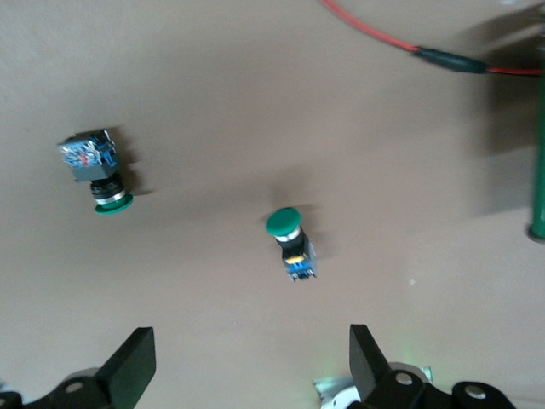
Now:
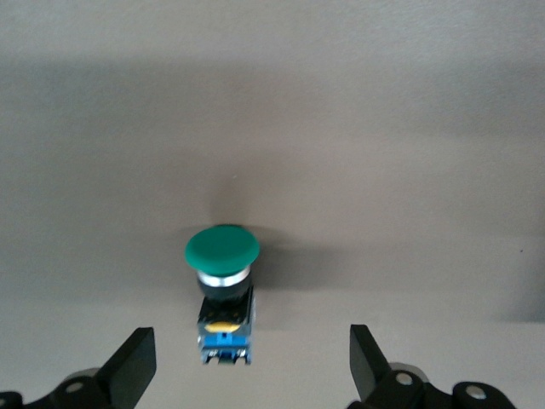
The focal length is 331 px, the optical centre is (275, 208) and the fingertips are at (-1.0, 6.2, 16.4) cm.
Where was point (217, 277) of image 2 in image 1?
[284, 236]
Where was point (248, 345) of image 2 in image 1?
[311, 267]
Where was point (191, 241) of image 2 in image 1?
[267, 222]
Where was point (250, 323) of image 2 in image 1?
[309, 255]
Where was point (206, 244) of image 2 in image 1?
[275, 222]
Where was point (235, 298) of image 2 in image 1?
[297, 244]
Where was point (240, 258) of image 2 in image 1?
[293, 224]
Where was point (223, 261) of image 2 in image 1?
[285, 228]
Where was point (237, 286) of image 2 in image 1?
[296, 238]
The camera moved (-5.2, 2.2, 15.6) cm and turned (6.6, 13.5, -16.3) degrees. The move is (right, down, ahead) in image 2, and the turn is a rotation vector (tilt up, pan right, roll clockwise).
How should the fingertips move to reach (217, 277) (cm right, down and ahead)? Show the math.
In image 1: (284, 236)
Lens distortion: small
Corrected for the turn = (284, 236) rotated by (-6.6, -13.5, 16.3) degrees = (191, 266)
Shift in x = 191 − 217 = -26 px
Pixels from centre = 191 − 275 = -84 px
Depth = (focal length × move right − pixels from centre × move ahead) ÷ shift = (331 × (-5.2) − (-84) × 15.6) ÷ (-26) = (-1721.2 − (-1310.4)) ÷ (-26) = -410.8 ÷ (-26) = 15.8 cm
Right of the camera = (x − centre x) × depth ÷ focal length = (217 − 275) × 15.8 ÷ 331 = -2.8 cm
Down from the camera = (y − centre y) × depth ÷ focal length = (277 − 208) × 15.8 ÷ 331 = 3.3 cm
From the fingertips = (right, down, depth) − fingertips = (-2.8, 3.3, 15.8) − (-1.0, 6.2, 16.4) = (-1.8, -2.9, -0.6) cm
Between the fingers? no
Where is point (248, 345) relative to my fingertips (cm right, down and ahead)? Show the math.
In image 1: (311, 267)
Lens distortion: small
Corrected for the turn = (311, 267) rotated by (-6.6, -13.5, 16.3) degrees = (209, 304)
Shift in y = 304 − 345 = -41 px
Pixels from centre = 304 − 208 = 96 px
Depth = (focal length × move down − pixels from centre × move ahead) ÷ shift = (331 × 2.2 − 96 × 15.6) ÷ (-41) = (728.2 − 1497.6) ÷ (-41) = -769.4 ÷ (-41) = 18.8 cm
Right of the camera = (x − centre x) × depth ÷ focal length = (248 − 275) × 18.8 ÷ 331 = -1.5 cm
Down from the camera = (y − centre y) × depth ÷ focal length = (345 − 208) × 18.8 ÷ 331 = 7.8 cm
From the fingertips = (right, down, depth) − fingertips = (-1.5, 7.8, 18.8) − (-1.0, 6.2, 16.4) = (-0.5, 1.6, 2.4) cm
Between the fingers? no
